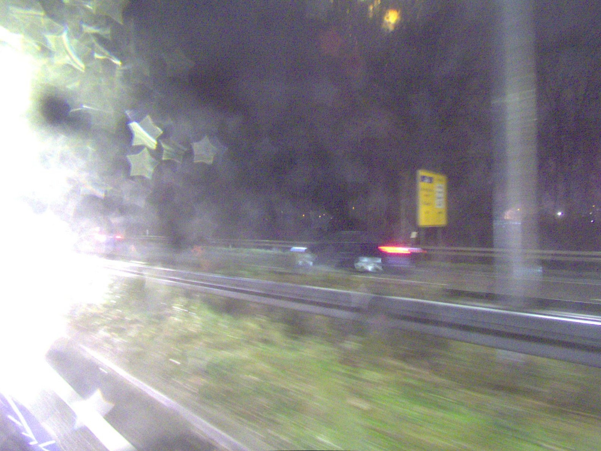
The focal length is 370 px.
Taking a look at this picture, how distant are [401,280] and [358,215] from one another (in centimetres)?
1714

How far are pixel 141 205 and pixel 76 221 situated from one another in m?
23.4

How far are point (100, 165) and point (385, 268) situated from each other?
62874 millimetres

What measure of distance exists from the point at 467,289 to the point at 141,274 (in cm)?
699

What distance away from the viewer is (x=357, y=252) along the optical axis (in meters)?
12.3

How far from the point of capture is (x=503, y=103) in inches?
112

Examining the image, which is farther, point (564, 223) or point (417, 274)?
point (564, 223)

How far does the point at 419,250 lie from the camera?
10.8 m

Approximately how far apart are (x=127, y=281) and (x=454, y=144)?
2285cm

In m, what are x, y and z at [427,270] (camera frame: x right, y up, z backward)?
(3.76, -1.28, -10.92)

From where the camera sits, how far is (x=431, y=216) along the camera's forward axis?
15435 mm

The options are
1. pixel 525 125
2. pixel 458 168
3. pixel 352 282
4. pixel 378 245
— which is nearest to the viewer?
pixel 525 125

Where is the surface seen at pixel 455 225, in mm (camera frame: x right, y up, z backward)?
(7283, -8, -17320)

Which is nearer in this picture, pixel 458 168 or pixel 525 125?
pixel 525 125

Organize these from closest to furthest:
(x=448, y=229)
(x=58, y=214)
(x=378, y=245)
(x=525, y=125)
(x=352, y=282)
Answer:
1. (x=525, y=125)
2. (x=352, y=282)
3. (x=378, y=245)
4. (x=448, y=229)
5. (x=58, y=214)

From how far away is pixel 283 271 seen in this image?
17.8 ft

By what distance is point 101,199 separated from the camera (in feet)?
202

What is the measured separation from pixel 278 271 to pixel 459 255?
999 cm

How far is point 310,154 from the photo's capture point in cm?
4063

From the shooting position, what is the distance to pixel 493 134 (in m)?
2.85

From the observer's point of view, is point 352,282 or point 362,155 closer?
point 352,282

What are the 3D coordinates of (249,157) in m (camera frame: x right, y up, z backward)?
(-9.61, 12.64, -71.84)

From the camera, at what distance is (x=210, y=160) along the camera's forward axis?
59569mm
